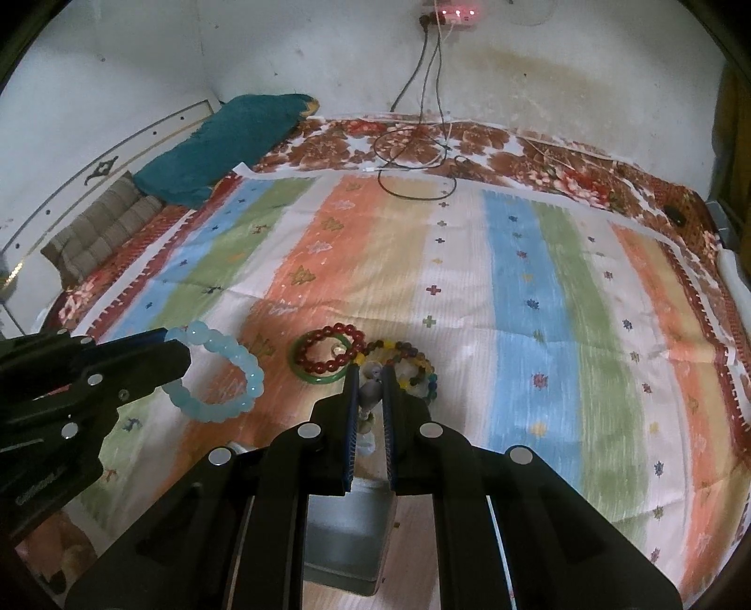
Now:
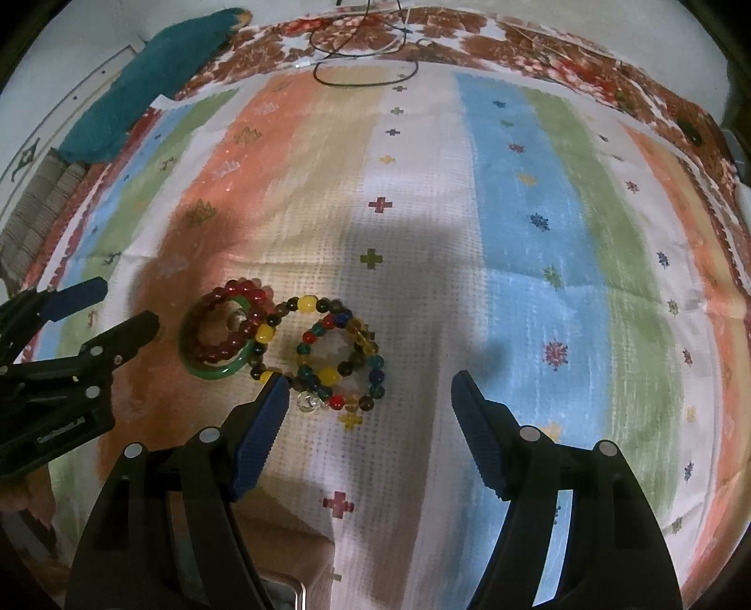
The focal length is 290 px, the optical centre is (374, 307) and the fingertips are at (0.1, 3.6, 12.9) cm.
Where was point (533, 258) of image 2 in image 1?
[526, 325]
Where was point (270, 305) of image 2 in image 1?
[363, 342]
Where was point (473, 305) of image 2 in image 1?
[489, 351]
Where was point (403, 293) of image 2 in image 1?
[448, 342]
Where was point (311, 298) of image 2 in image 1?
[392, 341]
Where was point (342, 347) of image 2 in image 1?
[411, 371]
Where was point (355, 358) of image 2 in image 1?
[419, 376]
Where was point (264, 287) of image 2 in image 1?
[357, 331]
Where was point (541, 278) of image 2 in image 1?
[531, 336]
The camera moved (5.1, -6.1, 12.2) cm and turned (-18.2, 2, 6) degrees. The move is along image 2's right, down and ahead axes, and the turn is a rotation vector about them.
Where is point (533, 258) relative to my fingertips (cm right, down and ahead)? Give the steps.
In image 1: (526, 325)
Lens distortion: too large to triangulate
Depth by eye ~ 19.9 cm
Right of the camera ~ 12.4 cm
Down from the camera ~ -3.8 cm
From the fingertips = (right, down, depth) - fingertips = (12.4, -3.8, 19.9) - (0.1, 3.6, 12.9) = (12.3, -7.4, 7.0) cm
If I closed now, would that point be between the fingertips? no
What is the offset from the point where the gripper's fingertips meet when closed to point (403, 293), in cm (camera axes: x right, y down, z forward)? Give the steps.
In image 1: (448, 342)
Lens distortion: small
Without the rotation = (448, 342) rotated by (18.2, -2, -6) degrees = (437, 242)
Parallax in y = 242 - 293 = -51 px
Pixels from centre = 242 - 307 = -65 px
Depth = (focal length * move down - pixels from centre * move ahead) / parallax = (290 * (-6.1) - (-65) * 12.2) / (-51) = (-1769 - (-793)) / (-51) = -976 / (-51) = 19.1 cm
Right of the camera = (x - centre x) * depth / focal length = (403 - 374) * 19.1 / 290 = 1.9 cm
Down from the camera = (y - centre y) * depth / focal length = (293 - 307) * 19.1 / 290 = -0.9 cm
From the fingertips = (right, down, depth) - fingertips = (1.9, -0.9, 19.1) - (0.1, 3.6, 12.9) = (1.8, -4.5, 6.2) cm
If I closed now, would that point be between the fingertips? no
